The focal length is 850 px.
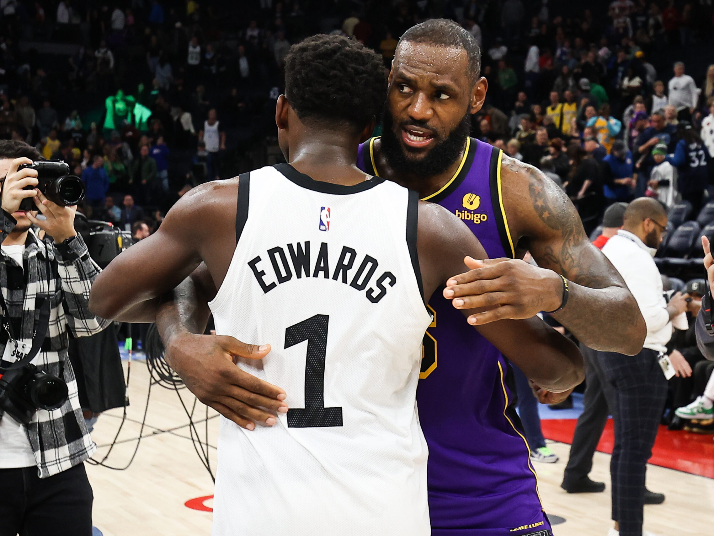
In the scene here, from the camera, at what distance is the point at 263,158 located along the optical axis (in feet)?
59.8

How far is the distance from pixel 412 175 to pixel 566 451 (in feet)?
17.6

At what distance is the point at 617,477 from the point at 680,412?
3290 mm

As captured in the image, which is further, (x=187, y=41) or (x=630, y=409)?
(x=187, y=41)

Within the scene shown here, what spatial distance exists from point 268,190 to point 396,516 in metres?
0.69

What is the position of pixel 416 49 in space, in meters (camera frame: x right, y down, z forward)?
(0.15, -0.55, 2.17)

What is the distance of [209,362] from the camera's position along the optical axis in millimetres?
1729

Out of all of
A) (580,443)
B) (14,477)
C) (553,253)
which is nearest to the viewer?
(553,253)

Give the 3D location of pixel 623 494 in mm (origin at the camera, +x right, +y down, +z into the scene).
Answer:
(1453, 1235, 4648)

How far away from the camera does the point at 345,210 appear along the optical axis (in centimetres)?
169

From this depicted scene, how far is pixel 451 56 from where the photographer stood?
2.16 metres

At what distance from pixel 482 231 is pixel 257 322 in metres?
0.74

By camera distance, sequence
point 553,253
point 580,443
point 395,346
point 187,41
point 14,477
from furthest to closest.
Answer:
point 187,41
point 580,443
point 14,477
point 553,253
point 395,346

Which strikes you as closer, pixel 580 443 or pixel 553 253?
pixel 553 253

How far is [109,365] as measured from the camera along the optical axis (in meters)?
4.35

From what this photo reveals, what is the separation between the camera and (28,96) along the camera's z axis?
19094 millimetres

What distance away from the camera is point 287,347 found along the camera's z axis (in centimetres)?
168

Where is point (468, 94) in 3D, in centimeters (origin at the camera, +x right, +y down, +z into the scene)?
(29, -45, 221)

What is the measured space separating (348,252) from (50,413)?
5.59ft

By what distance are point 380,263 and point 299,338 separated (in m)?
0.22

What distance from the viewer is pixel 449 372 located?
7.00ft

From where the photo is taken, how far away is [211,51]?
20.0m

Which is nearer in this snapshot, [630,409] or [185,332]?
[185,332]
